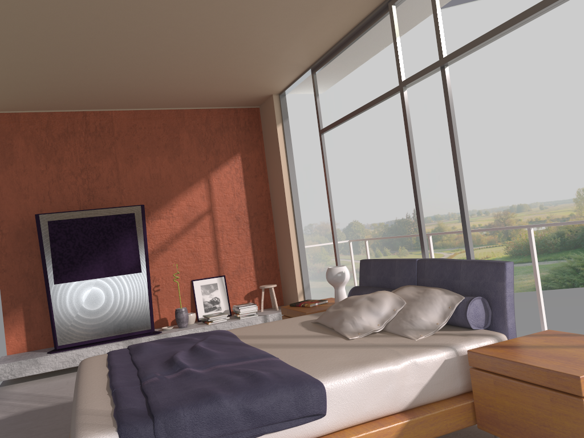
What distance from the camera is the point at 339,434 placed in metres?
2.32

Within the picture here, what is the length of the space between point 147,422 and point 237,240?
198 inches

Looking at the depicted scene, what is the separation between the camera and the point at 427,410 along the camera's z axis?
248cm

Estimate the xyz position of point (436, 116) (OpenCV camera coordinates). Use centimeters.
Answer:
(641, -454, 2243)

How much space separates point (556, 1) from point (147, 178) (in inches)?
202

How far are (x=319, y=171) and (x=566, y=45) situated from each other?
38.1 ft

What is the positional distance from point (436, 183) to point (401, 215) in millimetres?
2074

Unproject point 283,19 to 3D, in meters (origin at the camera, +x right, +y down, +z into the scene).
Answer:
(-0.07, -1.77, 4.50)

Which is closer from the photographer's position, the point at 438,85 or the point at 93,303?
the point at 93,303

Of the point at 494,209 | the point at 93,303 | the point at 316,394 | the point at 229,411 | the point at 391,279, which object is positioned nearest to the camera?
the point at 229,411

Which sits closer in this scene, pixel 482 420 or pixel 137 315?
pixel 482 420

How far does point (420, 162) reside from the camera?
22.6m

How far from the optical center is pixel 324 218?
24.0 metres

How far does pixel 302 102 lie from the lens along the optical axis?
24.3m

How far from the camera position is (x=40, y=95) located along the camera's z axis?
5685 mm

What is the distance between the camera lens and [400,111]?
75.1 feet

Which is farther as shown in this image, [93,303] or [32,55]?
[93,303]

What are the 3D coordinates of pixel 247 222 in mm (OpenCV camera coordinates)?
(-630, 44, 7117)

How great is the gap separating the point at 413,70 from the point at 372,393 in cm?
2224

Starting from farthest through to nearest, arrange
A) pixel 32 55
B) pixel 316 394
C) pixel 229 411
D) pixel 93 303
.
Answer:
pixel 93 303
pixel 32 55
pixel 316 394
pixel 229 411

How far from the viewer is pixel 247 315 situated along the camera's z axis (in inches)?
256

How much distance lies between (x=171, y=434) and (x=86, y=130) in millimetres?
5273

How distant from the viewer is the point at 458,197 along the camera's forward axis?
151 inches
